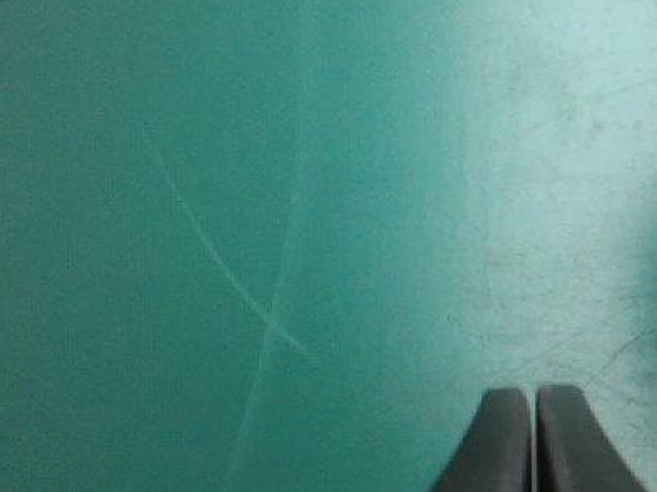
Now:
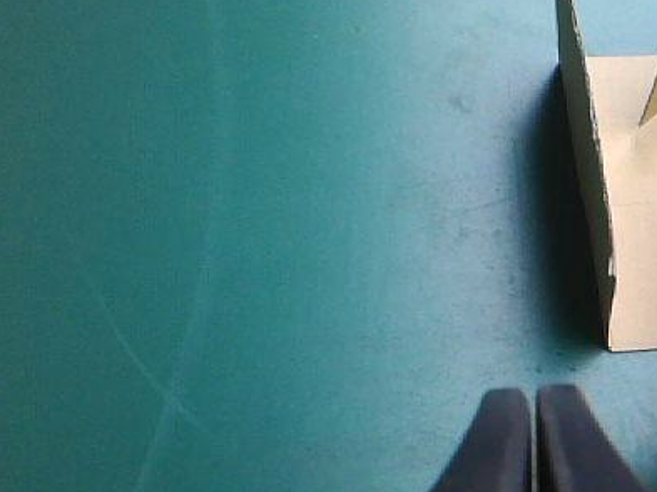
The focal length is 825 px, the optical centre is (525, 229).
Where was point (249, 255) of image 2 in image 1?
[350, 155]
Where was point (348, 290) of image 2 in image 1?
[464, 197]
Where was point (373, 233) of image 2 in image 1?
[491, 126]
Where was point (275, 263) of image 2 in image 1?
[379, 165]
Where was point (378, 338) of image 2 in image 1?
[501, 254]
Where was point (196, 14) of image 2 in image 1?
out of view
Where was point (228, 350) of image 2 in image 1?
[333, 268]
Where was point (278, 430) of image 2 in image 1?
[394, 361]
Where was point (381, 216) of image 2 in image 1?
[500, 105]
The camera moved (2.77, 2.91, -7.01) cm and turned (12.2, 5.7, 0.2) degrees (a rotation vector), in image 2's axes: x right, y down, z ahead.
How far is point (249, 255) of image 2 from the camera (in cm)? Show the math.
Same point in image 1: (350, 155)
Lens distortion: small
Without the rotation = (350, 155) rotated by (-12.2, -5.7, -0.2) degrees = (261, 333)
Shift in y = 333 − 255 = 78 px
Pixels from centre = 333 − 229 = 104 px
Depth = (focal length × move down − pixels from centre × move ahead) ÷ shift = (825 × 2.91 − 104 × (-7.01)) ÷ 78 = (2400.75 − (-729.04)) ÷ 78 = 3129.79 ÷ 78 = 40.1 cm
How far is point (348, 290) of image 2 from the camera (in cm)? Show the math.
Same point in image 1: (464, 197)
Lens distortion: small
Without the rotation = (464, 197) rotated by (-12.2, -5.7, -0.2) degrees = (379, 375)
Shift in y = 375 − 290 = 85 px
Pixels from centre = 375 − 229 = 146 px
Depth = (focal length × move down − pixels from centre × move ahead) ÷ shift = (825 × 2.91 − 146 × (-7.01)) ÷ 85 = (2400.75 − (-1023.46)) ÷ 85 = 3424.21 ÷ 85 = 40.3 cm
